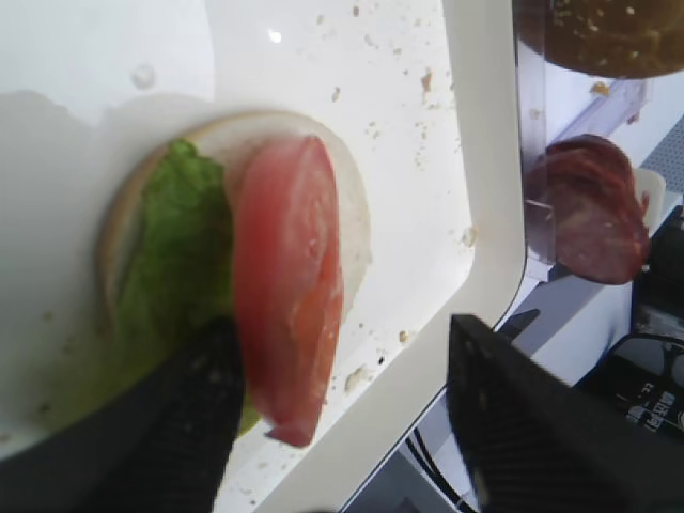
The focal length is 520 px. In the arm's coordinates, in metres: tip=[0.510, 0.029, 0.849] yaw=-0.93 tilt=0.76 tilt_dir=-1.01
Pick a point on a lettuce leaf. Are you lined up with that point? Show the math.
Lettuce leaf: at (175, 257)
Where the gripper would land if it went straight down: (242, 285)
Error right in the picture ≈ -0.019 m
Error up in the picture ≈ 0.015 m
Picture right, in the arm's axes = (cos(yaw), sin(yaw)) = (cos(-0.93), sin(-0.93)) = (0.598, -0.802)
Picture up, in the arm's axes = (-sin(yaw), cos(yaw)) = (0.802, 0.598)
Move = error right · picture right + error up · picture up = -0.019 · (0.598, -0.802) + 0.015 · (0.802, 0.598) = (0.001, 0.024) m
New position = tip + move = (0.510, 0.029) + (0.001, 0.024) = (0.511, 0.053) m
Length of the move = √(0.001² + 0.024²) = 0.024 m
Lined up (within 0.02 m)? 0.024 ≥ 0.02, so no
